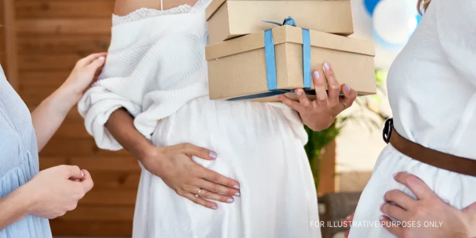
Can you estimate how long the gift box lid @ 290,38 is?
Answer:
0.32 m
